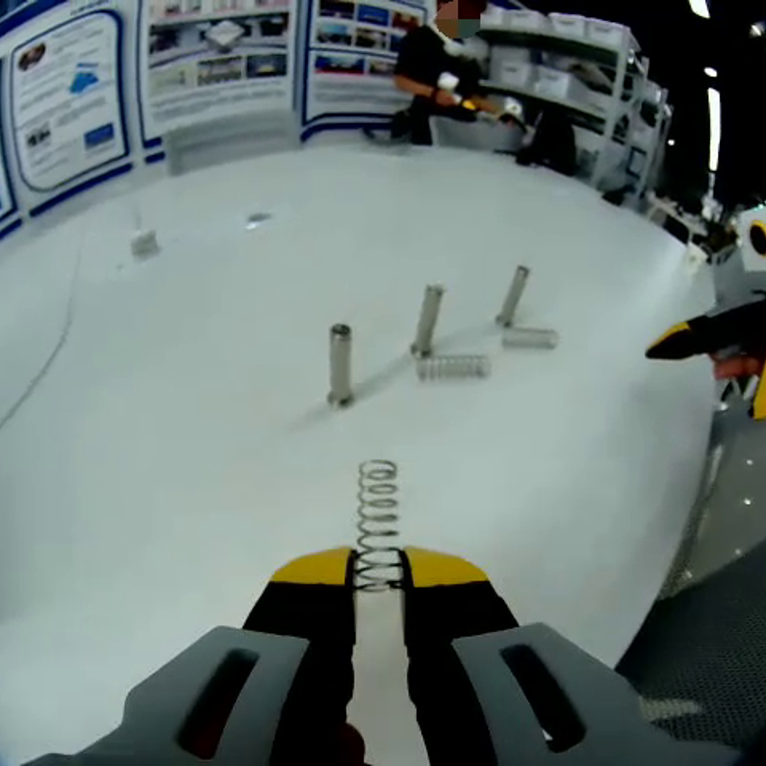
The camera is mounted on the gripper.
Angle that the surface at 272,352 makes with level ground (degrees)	0
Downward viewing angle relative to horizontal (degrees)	48
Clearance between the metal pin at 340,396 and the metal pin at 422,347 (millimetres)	61
